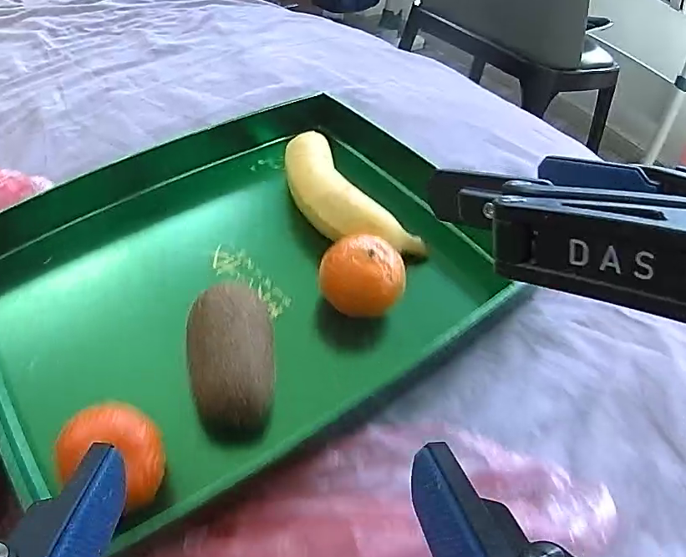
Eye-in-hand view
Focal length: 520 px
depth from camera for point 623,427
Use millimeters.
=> 239
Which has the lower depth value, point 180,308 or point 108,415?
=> point 108,415
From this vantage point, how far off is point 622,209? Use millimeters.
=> 107
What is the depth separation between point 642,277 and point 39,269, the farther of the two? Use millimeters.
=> 175
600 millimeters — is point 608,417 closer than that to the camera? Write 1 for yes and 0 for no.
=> 1
